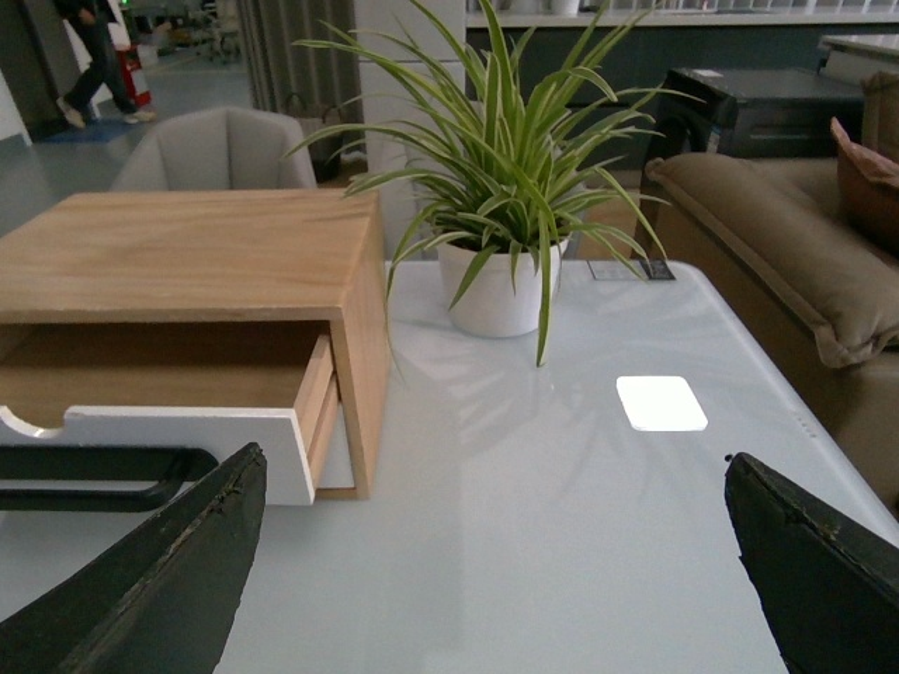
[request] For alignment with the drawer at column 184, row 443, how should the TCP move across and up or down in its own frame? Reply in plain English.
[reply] In the gripper frame, pointing the fingers straight at the drawer at column 184, row 443 calls for a shift of 16.9 cm left and 15.1 cm down.
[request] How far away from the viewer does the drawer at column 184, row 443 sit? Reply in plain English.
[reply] Relative to the camera, the drawer at column 184, row 443 sits at a depth of 33.6 cm.
